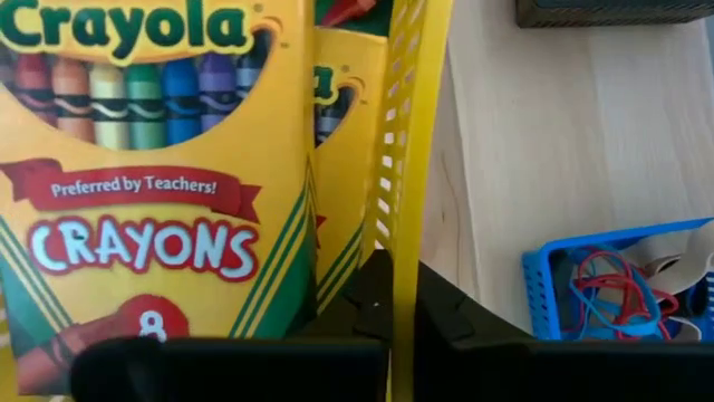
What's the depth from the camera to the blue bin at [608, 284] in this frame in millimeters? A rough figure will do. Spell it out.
Two hundred thirty millimetres

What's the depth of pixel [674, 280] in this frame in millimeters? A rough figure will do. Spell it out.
Two hundred twenty-one millimetres

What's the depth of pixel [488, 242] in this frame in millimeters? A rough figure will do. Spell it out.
Two hundred sixty-one millimetres

